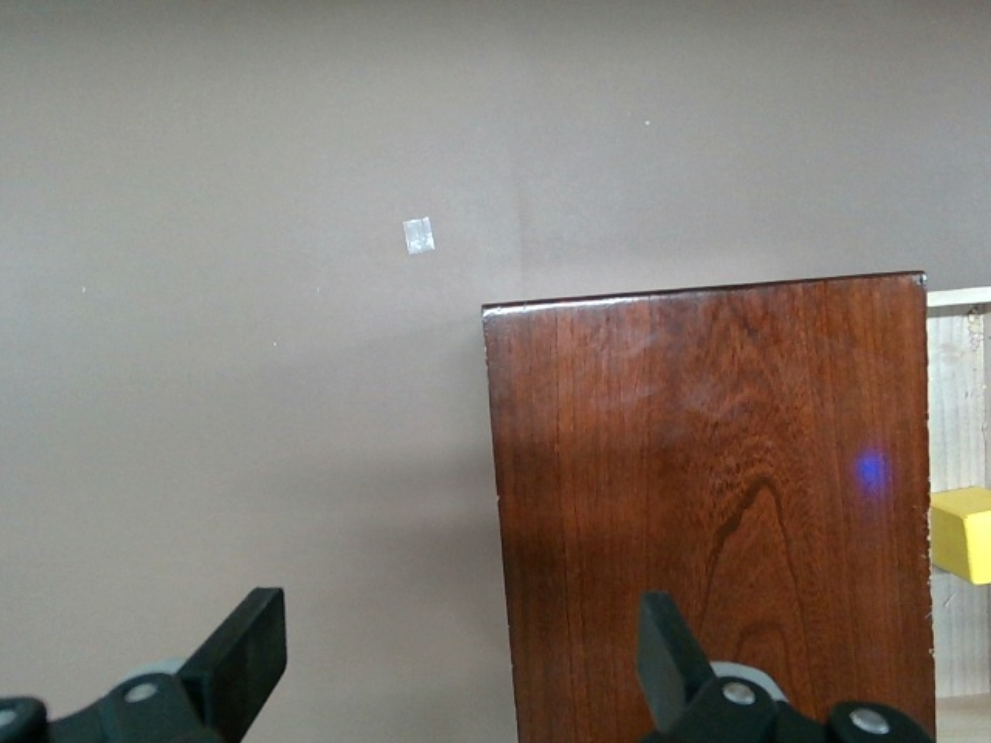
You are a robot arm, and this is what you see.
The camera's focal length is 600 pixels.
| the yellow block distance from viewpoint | 40.6 cm |
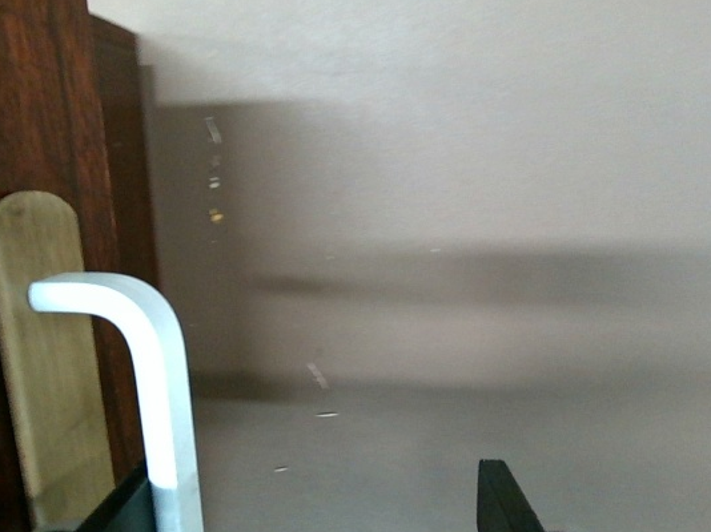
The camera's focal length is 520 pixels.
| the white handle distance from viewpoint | 12.4 cm |
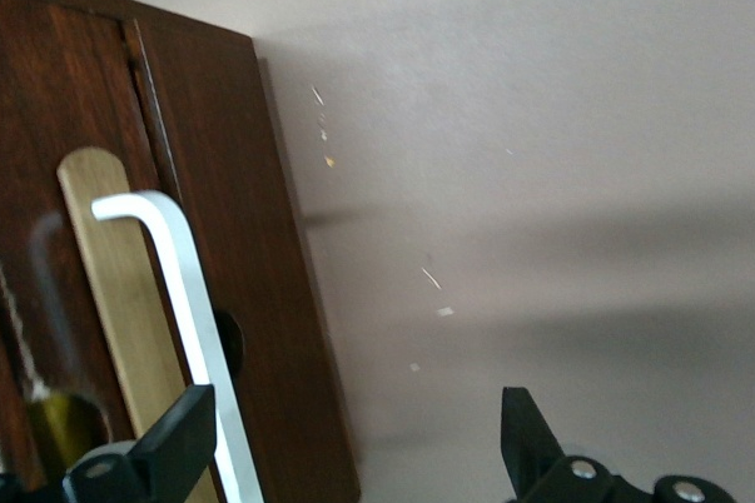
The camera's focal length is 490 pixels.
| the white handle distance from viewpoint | 18.0 cm |
